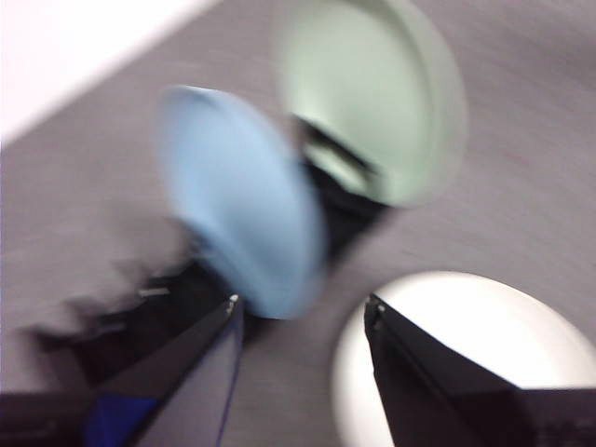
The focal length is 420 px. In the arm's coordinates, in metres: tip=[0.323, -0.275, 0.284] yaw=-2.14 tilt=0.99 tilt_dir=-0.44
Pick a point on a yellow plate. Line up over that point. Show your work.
Yellow plate: pixel (494, 326)
Going straight down, the gripper lands at: (370, 444)
Gap right in the image ≈ 0.118 m
Gap up in the image ≈ 0.088 m
Image right, in the arm's axes = (cos(yaw), sin(yaw)) = (cos(-2.14), sin(-2.14)) = (-0.539, -0.842)
Image up, in the arm's axes = (-sin(yaw), cos(yaw)) = (0.842, -0.539)
Move = gap right × image right + gap up × image up = 0.118 × (-0.539, -0.842) + 0.088 × (0.842, -0.539) = (0.010, -0.147) m
Target = tip + move = (0.323, -0.275) + (0.010, -0.147) = (0.333, -0.422) m
Distance to move = √(0.010² + (-0.147)²) = 0.147 m
Lined up before the move (within 0.02 m)? 0.147 ≥ 0.02, so no
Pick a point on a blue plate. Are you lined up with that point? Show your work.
Blue plate: pixel (243, 196)
Going straight down, the gripper lands at: (370, 444)
Gap right in the image ≈ -0.095 m
Gap up in the image ≈ 0.205 m
Image right, in the arm's axes = (cos(yaw), sin(yaw)) = (cos(-2.14), sin(-2.14)) = (-0.539, -0.842)
Image up, in the arm's axes = (-sin(yaw), cos(yaw)) = (0.842, -0.539)
Move = gap right × image right + gap up × image up = -0.095 × (-0.539, -0.842) + 0.205 × (0.842, -0.539) = (0.224, -0.031) m
Target = tip + move = (0.323, -0.275) + (0.224, -0.031) = (0.547, -0.306) m
Distance to move = √(0.224² + (-0.031)²) = 0.226 m
Lined up (within 0.02 m)? 0.226 ≥ 0.02, so no
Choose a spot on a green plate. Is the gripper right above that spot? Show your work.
Green plate: pixel (372, 92)
Going straight down, the gripper lands at: (370, 444)
Gap right in the image ≈ 0.040 m
Gap up in the image ≈ 0.292 m
Image right, in the arm's axes = (cos(yaw), sin(yaw)) = (cos(-2.14), sin(-2.14)) = (-0.539, -0.842)
Image up, in the arm's axes = (-sin(yaw), cos(yaw)) = (0.842, -0.539)
Move = gap right × image right + gap up × image up = 0.040 × (-0.539, -0.842) + 0.292 × (0.842, -0.539) = (0.224, -0.191) m
Target = tip + move = (0.323, -0.275) + (0.224, -0.191) = (0.547, -0.466) m
Distance to move = √(0.224² + (-0.191)²) = 0.294 m
Lined up (within 0.02 m)? 0.294 ≥ 0.02, so no
